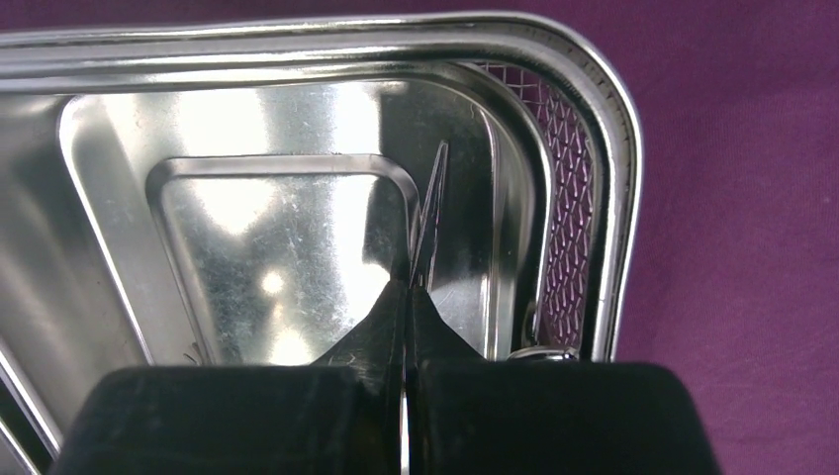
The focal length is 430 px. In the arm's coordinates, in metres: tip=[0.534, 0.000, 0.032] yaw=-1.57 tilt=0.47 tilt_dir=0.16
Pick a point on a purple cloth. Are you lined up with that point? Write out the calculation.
Purple cloth: at (726, 63)
Where the gripper would land: (407, 283)
Error right in the picture ≈ 0.091 m
Error up in the picture ≈ 0.075 m
Picture right, in the arm's axes = (cos(yaw), sin(yaw)) = (cos(-1.57), sin(-1.57)) = (0.001, -1.000)
Picture up, in the arm's axes = (-sin(yaw), cos(yaw)) = (1.000, 0.001)
Move = error right × picture right + error up × picture up = 0.091 × (0.001, -1.000) + 0.075 × (1.000, 0.001) = (0.075, -0.091) m
Goal = tip + move = (0.534, 0.000) + (0.075, -0.091) = (0.609, -0.091) m
Distance to move = √(0.075² + (-0.091)²) = 0.118 m
Lined up (within 0.02 m)? 0.118 ≥ 0.02, so no
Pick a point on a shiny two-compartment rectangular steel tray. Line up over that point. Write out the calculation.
Shiny two-compartment rectangular steel tray: at (236, 157)
Where the gripper would land: (407, 283)
Error right in the picture ≈ -0.055 m
Error up in the picture ≈ 0.046 m
Picture right, in the arm's axes = (cos(yaw), sin(yaw)) = (cos(-1.57), sin(-1.57)) = (0.001, -1.000)
Picture up, in the arm's axes = (-sin(yaw), cos(yaw)) = (1.000, 0.001)
Move = error right × picture right + error up × picture up = -0.055 × (0.001, -1.000) + 0.046 × (1.000, 0.001) = (0.046, 0.055) m
Goal = tip + move = (0.534, 0.000) + (0.046, 0.055) = (0.580, 0.055) m
Distance to move = √(0.046² + 0.055²) = 0.072 m
Already lined up (within 0.02 m)? 0.072 ≥ 0.02, so no
